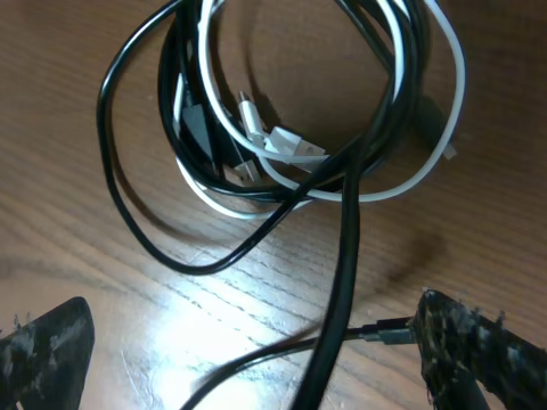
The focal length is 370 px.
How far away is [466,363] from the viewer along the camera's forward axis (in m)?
0.079

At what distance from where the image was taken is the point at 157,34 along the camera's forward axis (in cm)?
18.1

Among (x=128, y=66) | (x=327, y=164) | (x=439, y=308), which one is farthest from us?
(x=128, y=66)

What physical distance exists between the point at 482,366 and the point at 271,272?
0.112m

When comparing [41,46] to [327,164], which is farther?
[41,46]

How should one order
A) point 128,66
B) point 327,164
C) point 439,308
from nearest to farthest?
1. point 439,308
2. point 327,164
3. point 128,66

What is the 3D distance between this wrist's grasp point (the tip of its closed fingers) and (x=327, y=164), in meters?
0.089

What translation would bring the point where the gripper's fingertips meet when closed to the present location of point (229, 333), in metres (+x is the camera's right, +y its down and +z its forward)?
(-0.014, 0.029, 0.087)

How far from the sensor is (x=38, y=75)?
0.190 meters

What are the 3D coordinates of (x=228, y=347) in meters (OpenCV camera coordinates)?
(-0.023, 0.071, 0.182)

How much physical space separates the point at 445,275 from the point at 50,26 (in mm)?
234

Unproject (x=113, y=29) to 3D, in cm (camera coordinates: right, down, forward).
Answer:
(-8.3, -9.1, 18.4)

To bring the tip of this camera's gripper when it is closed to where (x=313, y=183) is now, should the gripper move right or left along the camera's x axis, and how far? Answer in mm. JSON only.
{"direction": "right", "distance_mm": 25}

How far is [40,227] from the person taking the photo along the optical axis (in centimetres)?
19.4

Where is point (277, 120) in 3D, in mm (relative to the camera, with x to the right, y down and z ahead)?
(2, -40, 175)

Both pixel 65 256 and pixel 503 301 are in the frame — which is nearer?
pixel 503 301

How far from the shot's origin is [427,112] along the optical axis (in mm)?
165

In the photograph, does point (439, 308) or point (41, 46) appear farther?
point (41, 46)

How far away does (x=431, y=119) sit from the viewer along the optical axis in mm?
165

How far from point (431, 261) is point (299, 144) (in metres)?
0.079

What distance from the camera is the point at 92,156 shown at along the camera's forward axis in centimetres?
18.8

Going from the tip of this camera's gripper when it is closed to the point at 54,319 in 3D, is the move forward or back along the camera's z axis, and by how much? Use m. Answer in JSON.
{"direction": "back", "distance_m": 0.018}

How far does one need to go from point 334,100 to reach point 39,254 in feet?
0.577

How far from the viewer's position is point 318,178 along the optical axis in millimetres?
161

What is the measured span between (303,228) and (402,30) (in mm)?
93

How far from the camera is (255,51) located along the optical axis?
17.5cm
